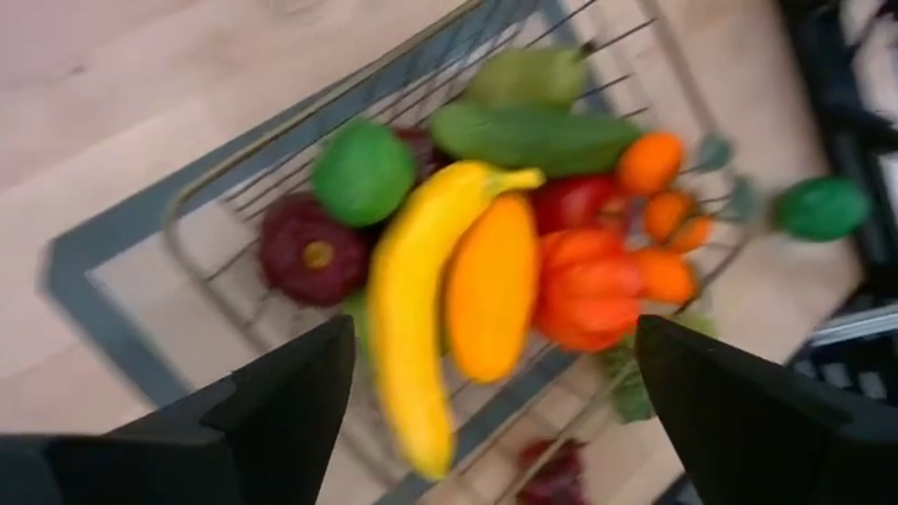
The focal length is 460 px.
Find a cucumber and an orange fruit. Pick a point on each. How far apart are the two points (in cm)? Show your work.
Cucumber: pixel (540, 136), depth ≈ 26.5 cm
Orange fruit: pixel (490, 286), depth ≈ 24.3 cm
Offset across the image ≈ 9.2 cm
Depth offset = 26.5 − 24.3 = 2.2 cm
Total distance = √(offset across the image² + depth offset²) = √(9.2² + 2.2²) = 9.5 cm
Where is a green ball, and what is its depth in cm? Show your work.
Position in the image: (362, 171)
Edges: (327, 212), (395, 138)
Apparent span = √((395 − 327)² + (212 − 138)²) = 100 px
True span ≈ 4.8 cm
Distance from the camera = focal length × true span / apparent span = 460 × 4.8 / 100 = 22.1 cm
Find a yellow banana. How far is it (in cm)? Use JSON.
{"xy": [414, 303], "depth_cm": 23.4}
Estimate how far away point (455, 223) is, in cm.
23.9
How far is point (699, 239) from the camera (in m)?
0.28
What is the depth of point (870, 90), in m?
0.53
